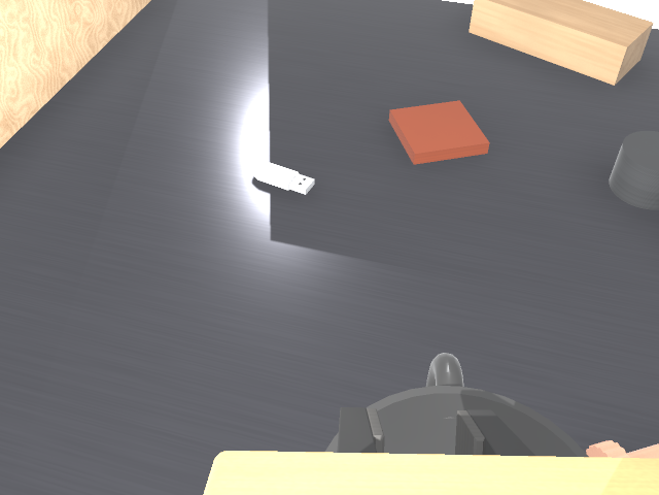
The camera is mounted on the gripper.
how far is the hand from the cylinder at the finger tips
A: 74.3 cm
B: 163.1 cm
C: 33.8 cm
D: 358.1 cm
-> C
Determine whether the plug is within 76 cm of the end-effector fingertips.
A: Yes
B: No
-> A
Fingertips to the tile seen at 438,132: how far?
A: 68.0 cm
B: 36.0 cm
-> B
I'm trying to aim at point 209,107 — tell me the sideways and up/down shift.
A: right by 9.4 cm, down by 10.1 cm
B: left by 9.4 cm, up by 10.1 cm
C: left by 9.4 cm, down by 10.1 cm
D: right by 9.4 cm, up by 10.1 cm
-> B
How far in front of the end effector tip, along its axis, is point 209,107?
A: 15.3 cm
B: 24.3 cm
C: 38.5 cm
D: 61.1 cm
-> C
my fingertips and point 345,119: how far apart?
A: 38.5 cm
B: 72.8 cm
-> A
